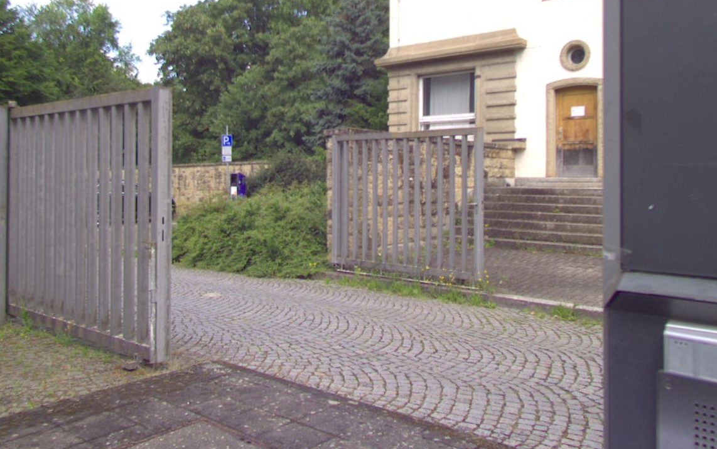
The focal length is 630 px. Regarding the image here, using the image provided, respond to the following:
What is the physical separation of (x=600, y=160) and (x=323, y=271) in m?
7.67

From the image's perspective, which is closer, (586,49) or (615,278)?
(615,278)

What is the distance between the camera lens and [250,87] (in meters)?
40.3

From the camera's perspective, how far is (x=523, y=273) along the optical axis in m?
10.1

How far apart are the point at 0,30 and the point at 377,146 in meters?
50.8

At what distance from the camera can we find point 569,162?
1534 cm

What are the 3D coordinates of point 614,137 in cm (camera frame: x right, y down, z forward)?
(570, -192, 1453)

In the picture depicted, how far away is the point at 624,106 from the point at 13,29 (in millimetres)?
50750

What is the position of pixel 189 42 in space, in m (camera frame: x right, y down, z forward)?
(-13.19, -13.74, 47.01)

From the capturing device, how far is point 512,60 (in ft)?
51.7

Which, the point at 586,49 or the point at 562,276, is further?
the point at 586,49

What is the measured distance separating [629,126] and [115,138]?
12.3 metres

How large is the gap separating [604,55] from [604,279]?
6880 mm

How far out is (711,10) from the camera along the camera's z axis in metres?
13.2

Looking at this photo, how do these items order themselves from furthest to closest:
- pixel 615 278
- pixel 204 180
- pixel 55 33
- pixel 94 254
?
pixel 55 33 > pixel 204 180 > pixel 615 278 > pixel 94 254

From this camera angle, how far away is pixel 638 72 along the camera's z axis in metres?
14.1

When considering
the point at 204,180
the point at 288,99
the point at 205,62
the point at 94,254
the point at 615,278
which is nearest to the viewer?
the point at 94,254

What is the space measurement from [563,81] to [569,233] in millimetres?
4622

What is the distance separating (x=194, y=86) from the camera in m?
50.1

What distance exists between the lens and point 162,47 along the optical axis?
158 feet

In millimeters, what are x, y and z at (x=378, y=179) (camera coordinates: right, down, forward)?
(338, -788, 11278)

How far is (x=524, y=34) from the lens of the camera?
51.2ft

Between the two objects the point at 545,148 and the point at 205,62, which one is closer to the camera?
the point at 545,148
